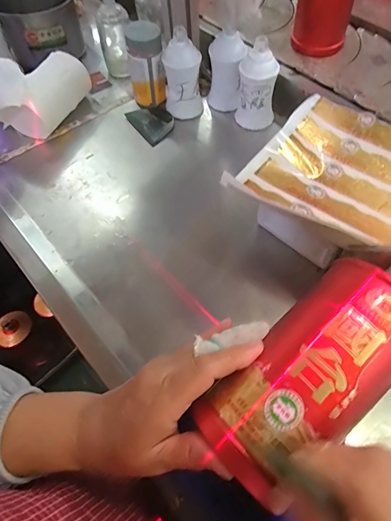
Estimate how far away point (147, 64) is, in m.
0.507
